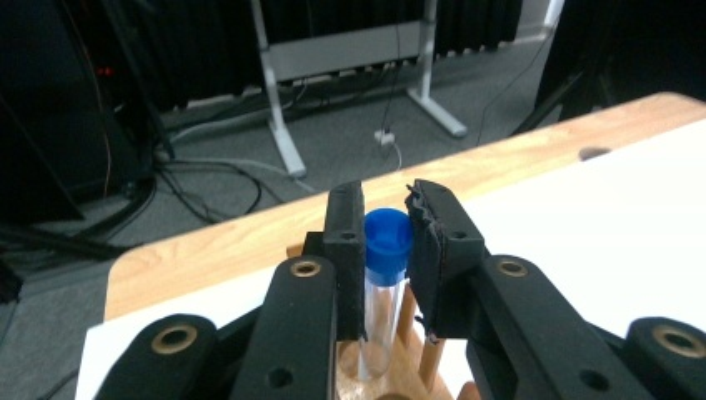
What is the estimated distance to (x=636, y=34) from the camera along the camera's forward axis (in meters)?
1.147

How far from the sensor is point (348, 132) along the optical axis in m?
1.682

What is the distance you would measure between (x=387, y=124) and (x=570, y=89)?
0.756 meters

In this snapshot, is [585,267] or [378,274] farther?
[585,267]

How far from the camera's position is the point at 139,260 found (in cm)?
34.4

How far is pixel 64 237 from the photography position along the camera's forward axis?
1.076 m

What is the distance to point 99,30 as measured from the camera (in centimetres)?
111.5

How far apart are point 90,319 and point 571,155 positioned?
3.963 ft

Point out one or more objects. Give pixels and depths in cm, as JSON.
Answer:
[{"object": "blue-capped tube", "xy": [383, 282], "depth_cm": 9.8}]

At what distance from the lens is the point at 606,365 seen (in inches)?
1.89

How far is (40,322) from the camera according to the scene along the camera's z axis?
995 millimetres

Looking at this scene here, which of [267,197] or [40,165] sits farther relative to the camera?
[267,197]

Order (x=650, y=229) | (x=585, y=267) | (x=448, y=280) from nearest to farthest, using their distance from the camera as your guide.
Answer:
(x=448, y=280), (x=585, y=267), (x=650, y=229)

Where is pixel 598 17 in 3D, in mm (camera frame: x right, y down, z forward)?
(810, -604, 1182)

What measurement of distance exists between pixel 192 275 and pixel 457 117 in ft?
5.288

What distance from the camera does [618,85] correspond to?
1.254 m

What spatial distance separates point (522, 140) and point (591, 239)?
0.194 m

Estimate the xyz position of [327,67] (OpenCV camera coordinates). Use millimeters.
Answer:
(-115, -595, 1614)
